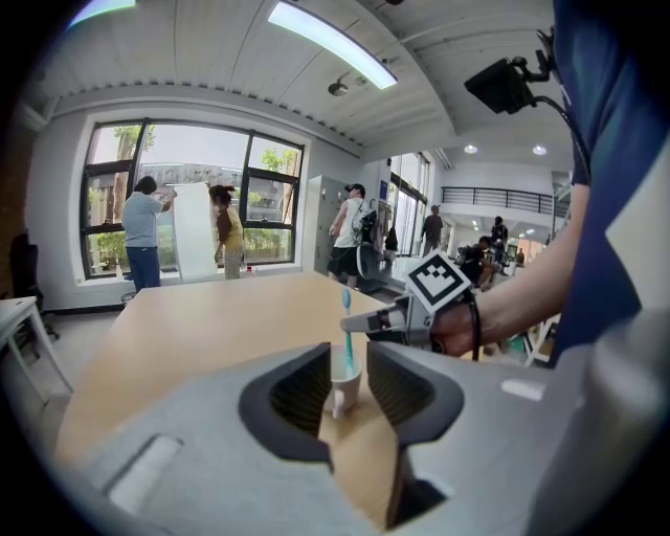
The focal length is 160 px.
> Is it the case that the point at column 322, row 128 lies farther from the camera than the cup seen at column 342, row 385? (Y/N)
Y.
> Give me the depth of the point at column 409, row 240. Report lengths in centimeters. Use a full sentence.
In this image, the depth of the point at column 409, row 240 is roughly 537.9 cm.
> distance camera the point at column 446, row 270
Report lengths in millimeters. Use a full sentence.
The distance between the lens and the point at column 446, row 270 is 174 mm.
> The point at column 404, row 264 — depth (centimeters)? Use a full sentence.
Seen from the camera, the point at column 404, row 264 lies at a depth of 419.4 cm.
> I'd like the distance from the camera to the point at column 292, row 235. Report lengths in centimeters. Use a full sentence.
Looking through the camera, the point at column 292, row 235 is about 261.8 cm away.
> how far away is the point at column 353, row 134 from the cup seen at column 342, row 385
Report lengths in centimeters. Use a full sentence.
The actual distance between the cup seen at column 342, row 385 and the point at column 353, row 134 is close to 319.5 cm.
